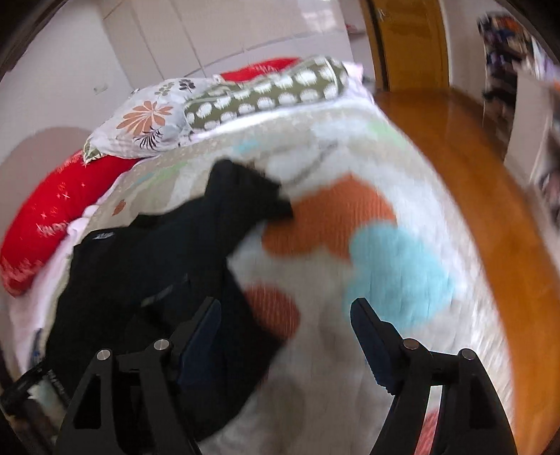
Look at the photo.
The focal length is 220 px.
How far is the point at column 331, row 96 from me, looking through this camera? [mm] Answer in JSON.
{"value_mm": 410}

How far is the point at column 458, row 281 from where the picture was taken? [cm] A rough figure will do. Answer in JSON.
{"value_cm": 13}

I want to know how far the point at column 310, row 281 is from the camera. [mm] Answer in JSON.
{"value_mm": 153}

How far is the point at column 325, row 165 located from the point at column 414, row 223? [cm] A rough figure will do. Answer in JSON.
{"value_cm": 12}

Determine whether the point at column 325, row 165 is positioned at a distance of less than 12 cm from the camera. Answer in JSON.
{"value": false}

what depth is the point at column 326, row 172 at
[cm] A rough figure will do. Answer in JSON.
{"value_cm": 23}

